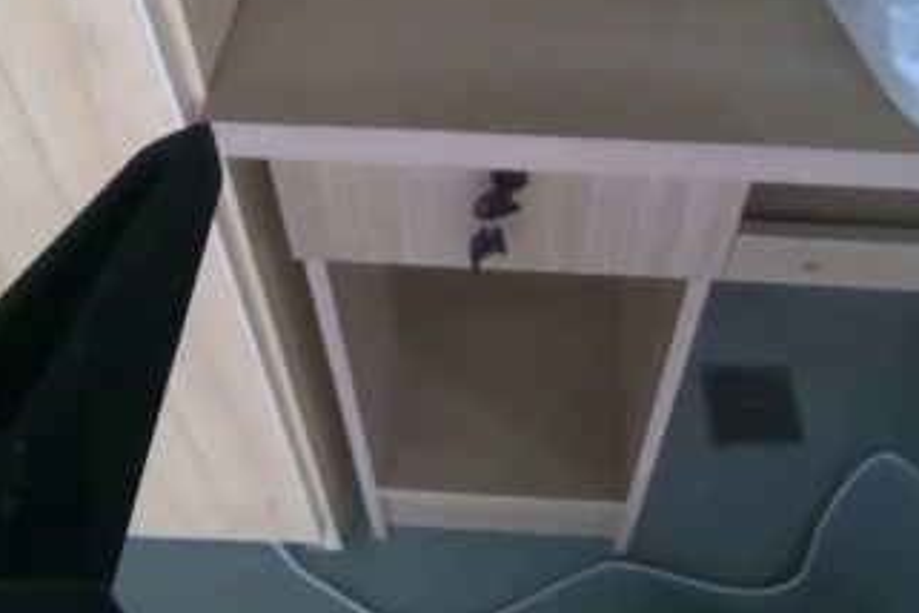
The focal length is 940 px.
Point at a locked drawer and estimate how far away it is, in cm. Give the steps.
Pixel: (370, 213)
Opposite edges: (285, 209), (734, 230)
Size in pixels = sqrt((734 - 285)**2 + (230 - 209)**2) = 449 px
Actual size ~ 27.1 cm
Distance = focal length * actual size / size in pixels = 940 * 27.1 / 449 = 56.7 cm
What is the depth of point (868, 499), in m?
1.020
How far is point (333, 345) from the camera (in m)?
0.704
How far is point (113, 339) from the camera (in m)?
0.095
